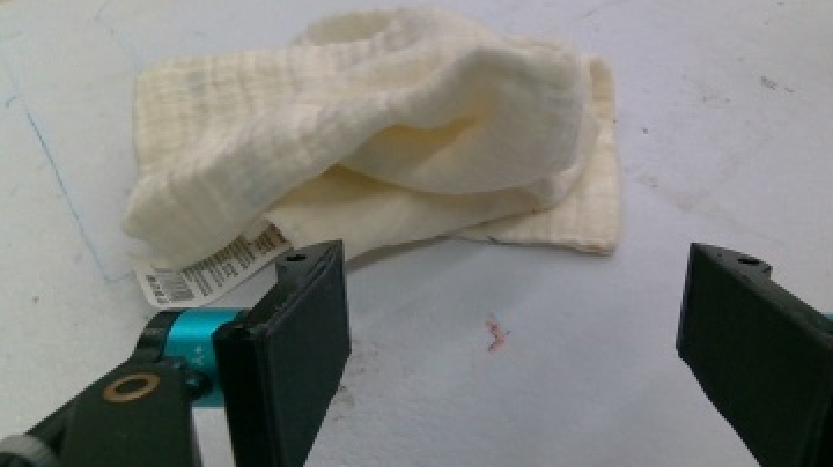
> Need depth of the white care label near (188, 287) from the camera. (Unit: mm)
173
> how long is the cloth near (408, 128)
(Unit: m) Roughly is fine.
0.18
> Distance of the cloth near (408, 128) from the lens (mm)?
148
